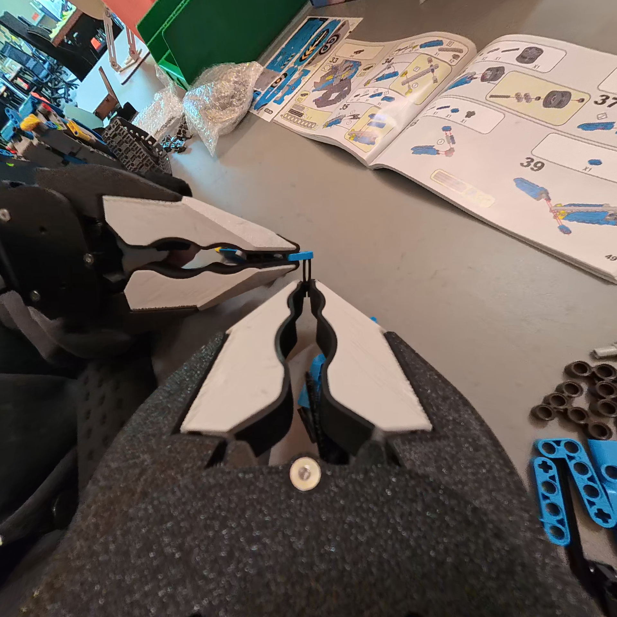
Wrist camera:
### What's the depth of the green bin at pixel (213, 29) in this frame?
37.0 centimetres

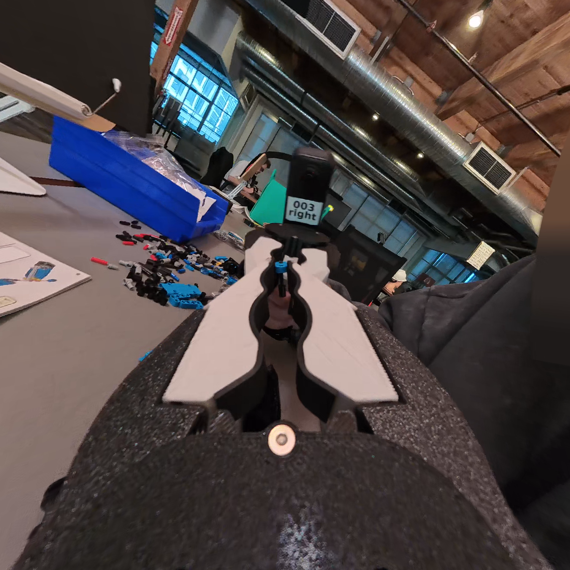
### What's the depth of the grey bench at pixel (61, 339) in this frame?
19.0 centimetres

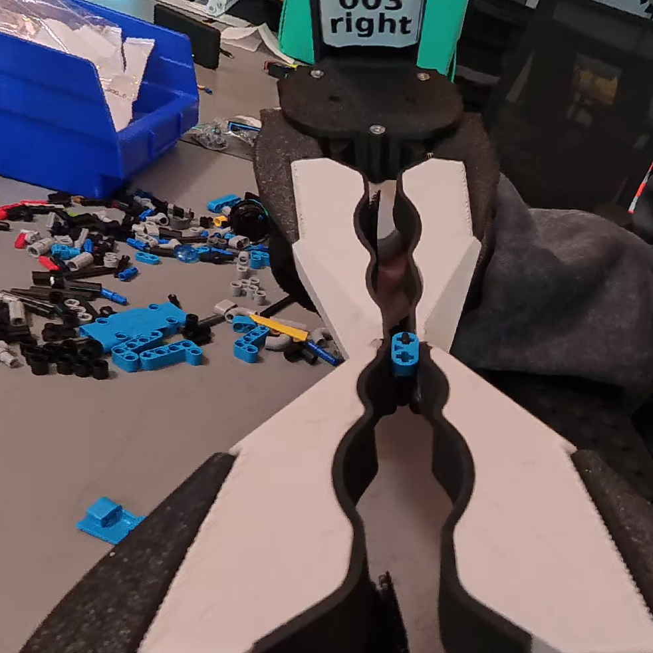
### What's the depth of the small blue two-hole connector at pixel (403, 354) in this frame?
13.9 centimetres

